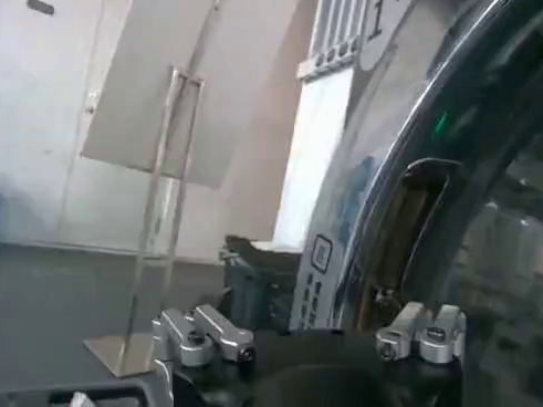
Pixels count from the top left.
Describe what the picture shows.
A tilted, blurry view shows a large glossy curved door beside a white panel, with a metal stand on a grey floor, pale walls behind, and silver gripper parts at the bottom.
What is the depth value of the point at [204, 221]? I need it in feet.
10.3 ft or so.
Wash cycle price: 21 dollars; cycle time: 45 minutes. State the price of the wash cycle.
The wash cycle costs 21 dollars.
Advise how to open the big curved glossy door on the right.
Hook the gripper into the recess near the door's edge and pull gently outward.
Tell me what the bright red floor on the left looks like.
The floor is grey, not red.
depth of the point at [258, 233]
I need it in feet.
Close to 11.0 ft.
How far from the camera would you say the recessed handle pocket at pixel [406, 238] is? I need it in feet.
0.7 ft, roughly.
Tell me the distance from the camera to the point at [170, 117]. I need it in feet.
Estimated at 4.4 ft.
